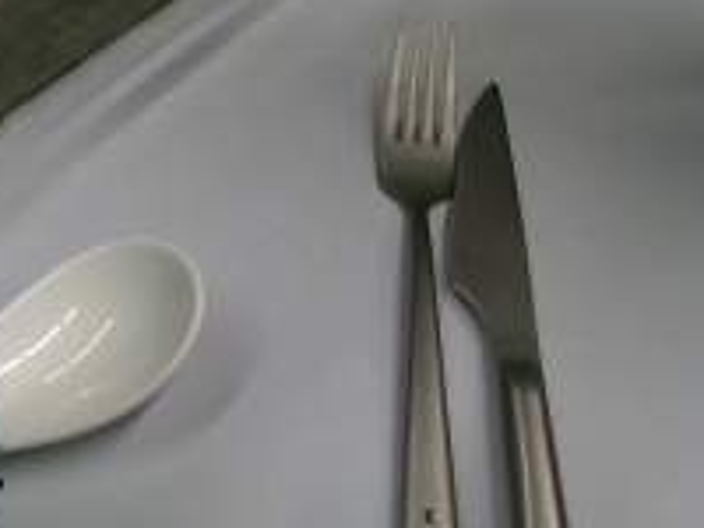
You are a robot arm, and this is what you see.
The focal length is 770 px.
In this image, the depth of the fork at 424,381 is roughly 18 centimeters.
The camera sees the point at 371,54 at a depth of 28 centimeters.
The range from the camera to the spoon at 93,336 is 18 centimeters.
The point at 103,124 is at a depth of 23 centimeters.
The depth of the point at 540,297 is 21 centimeters.
